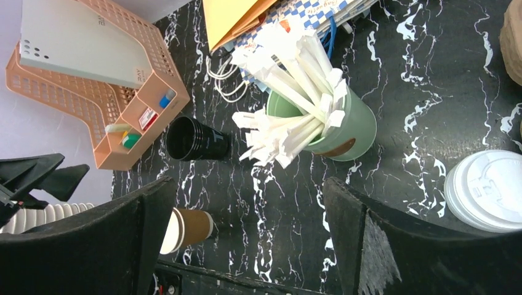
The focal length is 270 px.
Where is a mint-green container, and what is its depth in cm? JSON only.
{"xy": [346, 142], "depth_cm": 34.7}
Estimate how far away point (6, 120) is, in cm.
71.0
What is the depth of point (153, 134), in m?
0.73
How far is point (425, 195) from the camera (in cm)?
36.8
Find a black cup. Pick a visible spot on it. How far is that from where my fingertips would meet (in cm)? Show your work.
Where the fingertips would meet: pixel (247, 181), depth ≈ 14.9 cm
Black cup: pixel (196, 142), depth ≈ 49.9 cm
Forward = object depth - fingertip depth = 49.9 - 14.9 = 35.0 cm
Right of the fingertips ≈ -11.3 cm
Down from the fingertips ≈ -3.1 cm
Distance = √(forward² + right² + down²) = √(35.0² + (-11.3)² + (-3.1)²) = 36.9 cm
